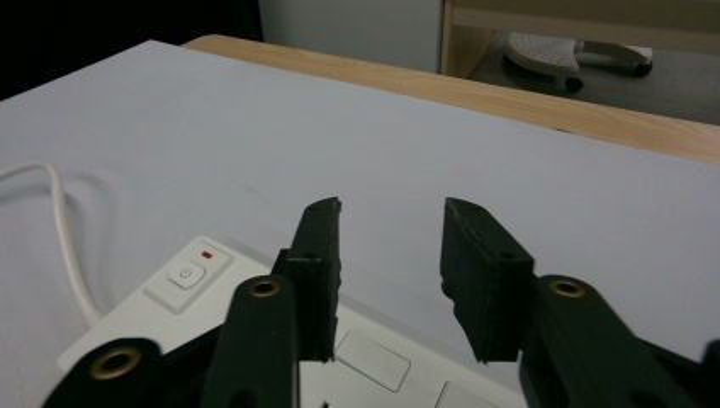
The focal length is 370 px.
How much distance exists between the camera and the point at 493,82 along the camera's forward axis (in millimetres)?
1617

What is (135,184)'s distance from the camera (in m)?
0.28

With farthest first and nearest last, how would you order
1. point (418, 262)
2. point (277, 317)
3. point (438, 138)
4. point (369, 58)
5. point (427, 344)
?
point (369, 58)
point (438, 138)
point (418, 262)
point (427, 344)
point (277, 317)

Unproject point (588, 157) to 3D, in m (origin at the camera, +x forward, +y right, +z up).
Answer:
(0.268, 0.168, 0.035)

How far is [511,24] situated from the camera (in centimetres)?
120.2

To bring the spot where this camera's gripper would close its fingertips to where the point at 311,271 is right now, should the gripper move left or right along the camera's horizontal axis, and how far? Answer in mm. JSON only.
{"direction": "left", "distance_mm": 19}

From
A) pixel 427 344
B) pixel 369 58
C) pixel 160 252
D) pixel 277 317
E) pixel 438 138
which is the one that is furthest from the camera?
pixel 369 58

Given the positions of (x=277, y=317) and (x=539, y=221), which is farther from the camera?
(x=539, y=221)

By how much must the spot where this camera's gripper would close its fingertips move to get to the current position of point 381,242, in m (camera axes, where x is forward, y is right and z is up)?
(0.112, 0.005, -0.014)

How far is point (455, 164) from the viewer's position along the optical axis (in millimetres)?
273

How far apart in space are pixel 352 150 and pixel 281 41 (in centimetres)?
158.2

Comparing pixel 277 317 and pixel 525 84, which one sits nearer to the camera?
pixel 277 317

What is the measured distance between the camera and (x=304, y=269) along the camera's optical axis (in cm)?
7.8

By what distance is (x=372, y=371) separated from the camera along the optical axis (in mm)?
145

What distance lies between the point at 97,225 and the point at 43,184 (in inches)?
3.49

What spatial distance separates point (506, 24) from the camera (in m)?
1.21

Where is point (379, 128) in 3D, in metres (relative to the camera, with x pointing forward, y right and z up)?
(0.316, 0.018, 0.066)

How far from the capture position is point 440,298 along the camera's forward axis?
19.3 cm

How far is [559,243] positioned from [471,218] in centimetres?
15.0

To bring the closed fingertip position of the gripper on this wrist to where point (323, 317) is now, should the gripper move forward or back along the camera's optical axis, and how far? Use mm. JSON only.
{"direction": "back", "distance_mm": 33}

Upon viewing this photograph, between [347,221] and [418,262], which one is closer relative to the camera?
[418,262]

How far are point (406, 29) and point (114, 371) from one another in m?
1.48

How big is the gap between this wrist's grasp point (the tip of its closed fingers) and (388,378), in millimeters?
66

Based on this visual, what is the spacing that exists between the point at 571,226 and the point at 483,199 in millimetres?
54

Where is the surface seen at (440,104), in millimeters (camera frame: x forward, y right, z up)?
(336, 75, 92)

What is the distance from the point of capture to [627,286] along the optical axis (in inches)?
7.49

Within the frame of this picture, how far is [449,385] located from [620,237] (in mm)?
149
